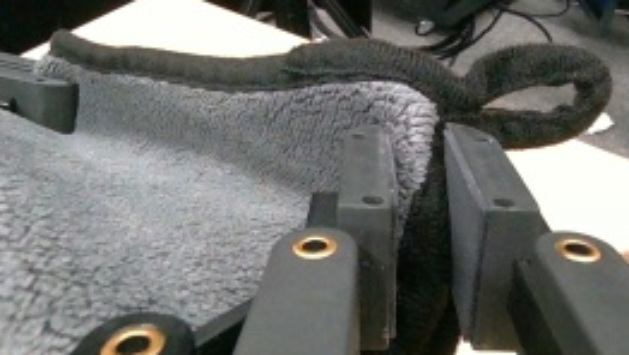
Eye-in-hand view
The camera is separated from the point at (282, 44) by forty-eight centimetres.
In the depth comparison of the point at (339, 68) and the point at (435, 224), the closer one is the point at (435, 224).
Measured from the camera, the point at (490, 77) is ten centimetres away.
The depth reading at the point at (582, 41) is one hundred forty-nine centimetres.
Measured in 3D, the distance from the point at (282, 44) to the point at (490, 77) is thirty-nine centimetres.
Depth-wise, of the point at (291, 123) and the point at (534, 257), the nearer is the point at (534, 257).
